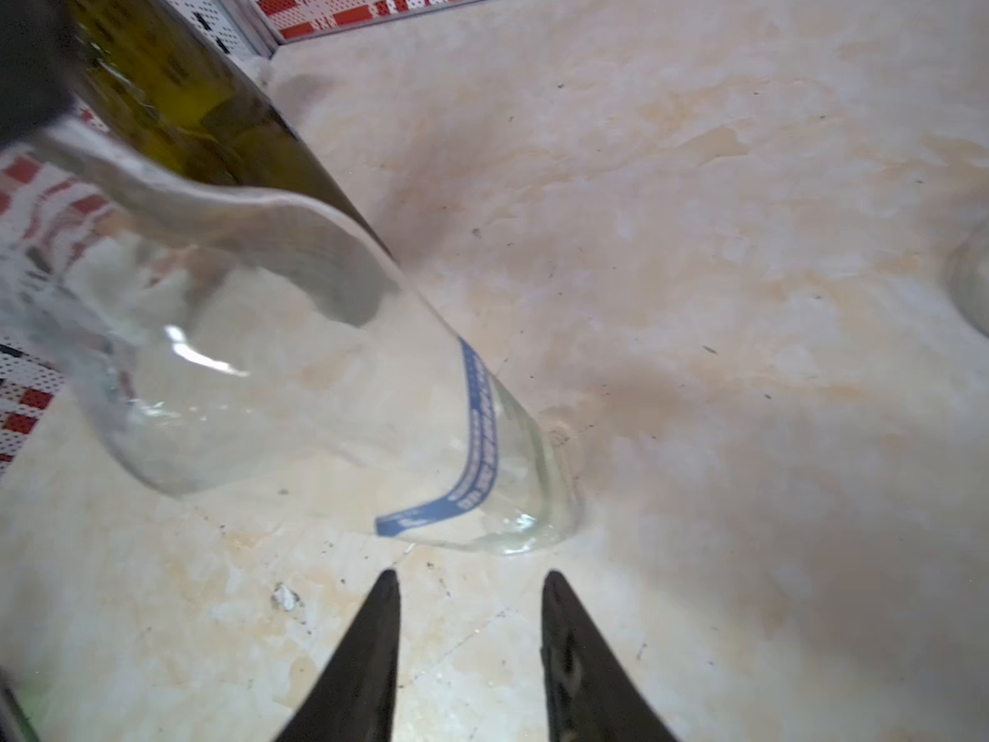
- For the next grasp on the bottle at 161,87, shift left or shift right?
= left
- How close are the fingertips to the blue label, distance-wise (centimetres)? Number only.
= 2.9
- what's the forward distance to the bottle at 161,87 from the fingertips along the gripper's pointing direction
(in centimetres) Number only.
= 15.7
